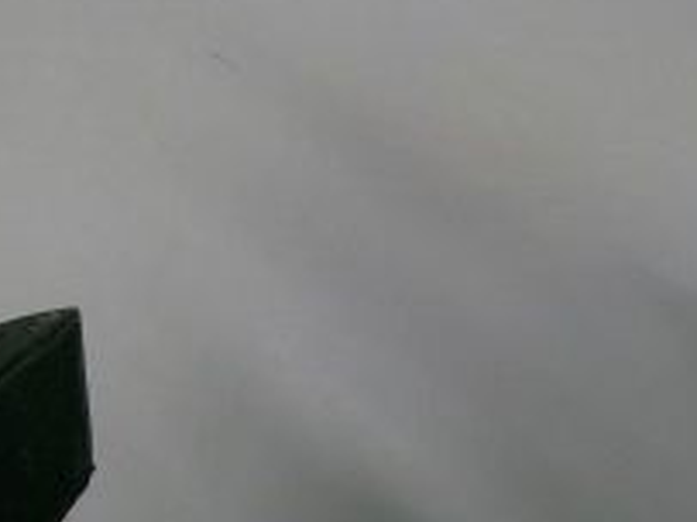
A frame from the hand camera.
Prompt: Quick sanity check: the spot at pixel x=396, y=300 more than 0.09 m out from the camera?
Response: yep

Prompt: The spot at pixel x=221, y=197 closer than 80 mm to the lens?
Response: nope

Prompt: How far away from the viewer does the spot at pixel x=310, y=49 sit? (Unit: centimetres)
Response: 17.7 cm

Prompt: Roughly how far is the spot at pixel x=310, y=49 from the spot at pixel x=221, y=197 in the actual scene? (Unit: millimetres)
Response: 44 mm

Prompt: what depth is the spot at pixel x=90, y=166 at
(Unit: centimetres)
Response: 16.4 cm

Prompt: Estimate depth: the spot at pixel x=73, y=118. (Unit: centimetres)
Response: 17.1 cm

